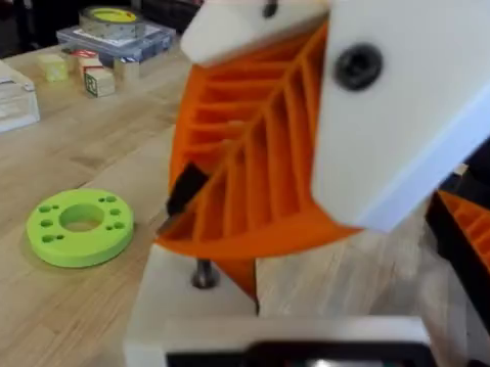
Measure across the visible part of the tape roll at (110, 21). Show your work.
Actual size: about 10.6 cm
Edges: (80, 23), (142, 23)
Size in the image = 142 - 80 = 62 px
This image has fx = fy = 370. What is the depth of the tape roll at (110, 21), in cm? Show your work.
Depth = focal length * actual size / size in the image = 370 * 10.6 / 62 = 63.3 cm
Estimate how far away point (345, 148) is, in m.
0.092
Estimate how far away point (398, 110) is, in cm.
8.6
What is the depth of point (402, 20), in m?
0.087
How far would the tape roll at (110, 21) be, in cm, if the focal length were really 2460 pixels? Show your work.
Depth = focal length * actual size / size in the image = 2460 * 10.6 / 62 = 420.6 cm
